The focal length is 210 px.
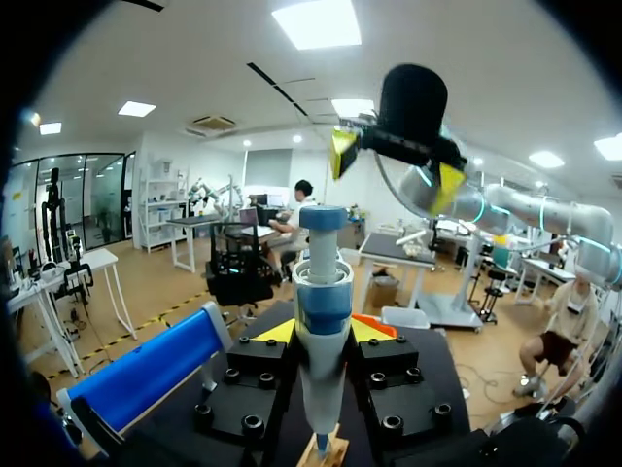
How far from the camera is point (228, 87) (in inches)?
74.88

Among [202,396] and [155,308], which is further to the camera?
[155,308]

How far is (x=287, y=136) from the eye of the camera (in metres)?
4.263

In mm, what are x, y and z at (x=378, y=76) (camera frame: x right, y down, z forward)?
(636, -1832, 1653)

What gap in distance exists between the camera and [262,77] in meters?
1.754

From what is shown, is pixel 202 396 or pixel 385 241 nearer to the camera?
pixel 202 396

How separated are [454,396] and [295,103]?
346.1cm

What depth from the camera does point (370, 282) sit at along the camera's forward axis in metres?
2.547

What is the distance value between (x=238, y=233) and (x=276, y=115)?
2.537 m

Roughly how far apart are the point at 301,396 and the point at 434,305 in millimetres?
2293

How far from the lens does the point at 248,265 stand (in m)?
1.733

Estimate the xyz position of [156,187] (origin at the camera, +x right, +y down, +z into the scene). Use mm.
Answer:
(-3580, -1220, 3342)

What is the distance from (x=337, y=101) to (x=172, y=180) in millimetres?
3767

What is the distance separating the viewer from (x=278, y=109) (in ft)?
9.283

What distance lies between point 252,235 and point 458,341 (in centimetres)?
229.3

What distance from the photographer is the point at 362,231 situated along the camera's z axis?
4.282 meters

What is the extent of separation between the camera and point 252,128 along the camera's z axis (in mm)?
3761

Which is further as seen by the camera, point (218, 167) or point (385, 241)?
point (218, 167)

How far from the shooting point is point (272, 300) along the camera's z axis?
2333mm

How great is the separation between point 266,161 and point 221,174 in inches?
56.43

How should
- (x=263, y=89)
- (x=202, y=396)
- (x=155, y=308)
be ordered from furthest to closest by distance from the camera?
(x=263, y=89)
(x=155, y=308)
(x=202, y=396)

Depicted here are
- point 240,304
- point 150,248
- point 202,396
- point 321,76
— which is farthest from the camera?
point 150,248

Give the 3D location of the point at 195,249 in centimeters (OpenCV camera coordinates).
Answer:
(-258.7, 13.5, 372.4)
